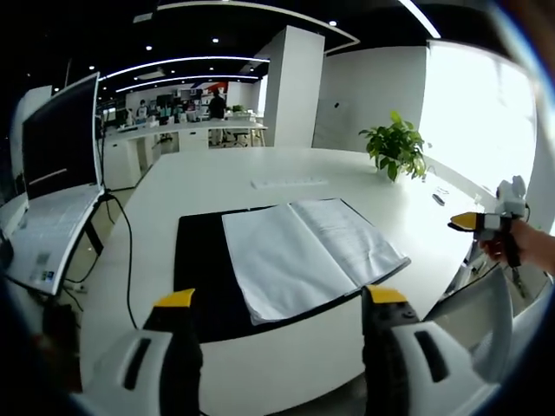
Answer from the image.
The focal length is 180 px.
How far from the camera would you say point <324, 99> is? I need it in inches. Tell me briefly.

Estimated at 128.9 inches.

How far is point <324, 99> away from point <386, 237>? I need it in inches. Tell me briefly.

Close to 149.1 inches.

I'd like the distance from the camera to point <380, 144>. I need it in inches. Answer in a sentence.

The camera is 31.7 inches from point <380, 144>.

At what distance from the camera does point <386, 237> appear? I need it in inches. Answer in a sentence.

It's about 15.7 inches away.

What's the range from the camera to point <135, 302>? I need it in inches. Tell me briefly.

About 7.9 inches from the camera.

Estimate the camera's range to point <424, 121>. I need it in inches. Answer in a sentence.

The depth is 65.6 inches.

